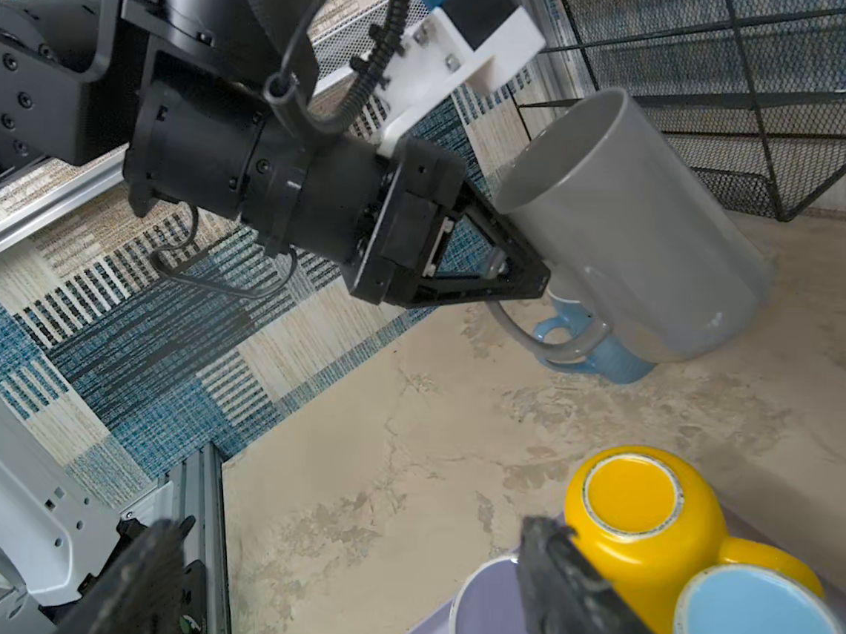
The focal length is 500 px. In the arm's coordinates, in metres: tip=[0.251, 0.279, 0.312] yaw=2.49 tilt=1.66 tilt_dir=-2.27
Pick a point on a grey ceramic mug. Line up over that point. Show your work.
Grey ceramic mug: at (638, 241)
Where the gripper would land: below the image
Error right in the image ≈ 0.121 m
Error up in the image ≈ 0.141 m
Image right, in the arm's axes = (cos(yaw), sin(yaw)) = (cos(2.49), sin(2.49)) = (-0.795, 0.606)
Image up, in the arm's axes = (-sin(yaw), cos(yaw)) = (-0.606, -0.795)
Move = error right · image right + error up · image up = 0.121 · (-0.795, 0.606) + 0.141 · (-0.606, -0.795) = (-0.182, -0.039) m
Target = tip + move = (0.251, 0.279) + (-0.182, -0.039) = (0.069, 0.240) m
Length of the move = √((-0.182)² + (-0.039)²) = 0.186 m
Lined up before moving (within 0.02 m)? 0.186 ≥ 0.02, so no
